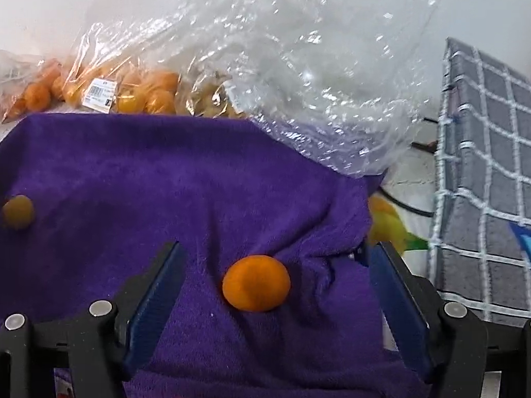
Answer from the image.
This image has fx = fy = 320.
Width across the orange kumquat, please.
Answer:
roughly 0.037 m
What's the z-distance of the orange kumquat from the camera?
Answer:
roughly 0.154 m
